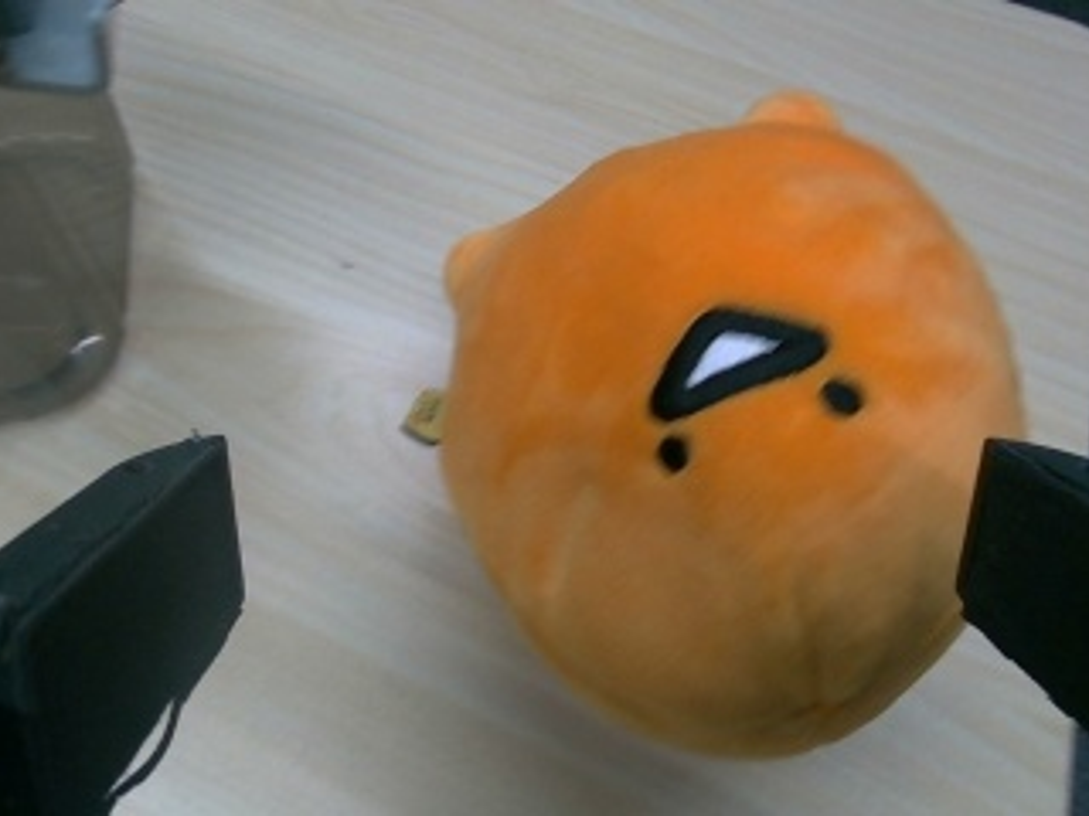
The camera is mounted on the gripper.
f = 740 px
The depth at the orange plush toy is 114 millimeters.
The real width of the orange plush toy is roughly 106 millimeters.
